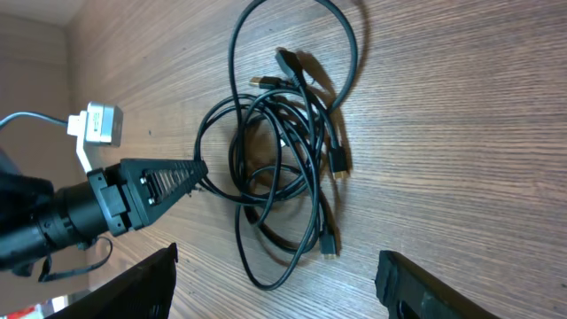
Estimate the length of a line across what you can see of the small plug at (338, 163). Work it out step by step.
True size ≈ 2.8 cm
Opposite edges: (336, 148), (340, 178)
Size in pixels = sqrt((340 - 336)^2 + (178 - 148)^2) = 30 px
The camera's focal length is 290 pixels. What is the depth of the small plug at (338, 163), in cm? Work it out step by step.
Distance from the camera = focal length * true size / size in pixels = 290 * 2.8 / 30 = 27.1 cm
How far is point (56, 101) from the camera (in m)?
0.806
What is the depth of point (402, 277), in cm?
8.0
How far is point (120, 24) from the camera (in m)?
0.558
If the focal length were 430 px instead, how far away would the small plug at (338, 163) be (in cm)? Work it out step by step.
Distance from the camera = focal length * true size / size in pixels = 430 * 2.8 / 30 = 40.1 cm
